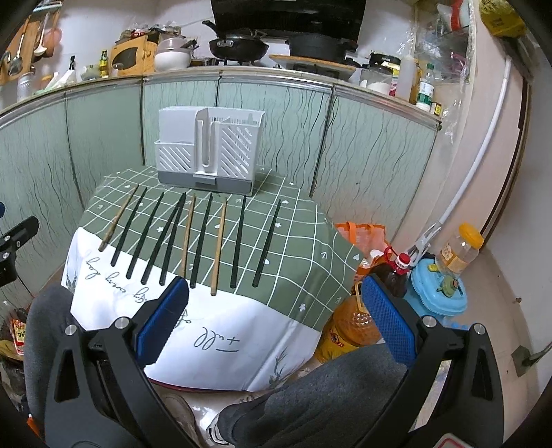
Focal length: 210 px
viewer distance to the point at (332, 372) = 0.16 meters
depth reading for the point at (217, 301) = 0.25 meters
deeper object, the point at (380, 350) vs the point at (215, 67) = the point at (215, 67)
